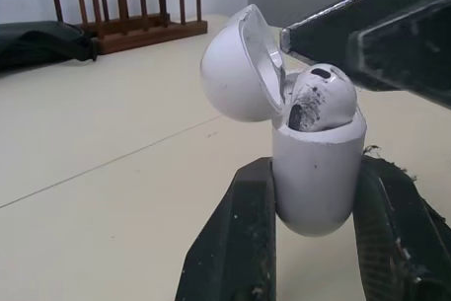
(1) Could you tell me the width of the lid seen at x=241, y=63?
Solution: About 1.8 cm, judging by the image.
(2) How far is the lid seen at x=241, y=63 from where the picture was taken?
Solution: It's roughly 7.6 cm from the lens.
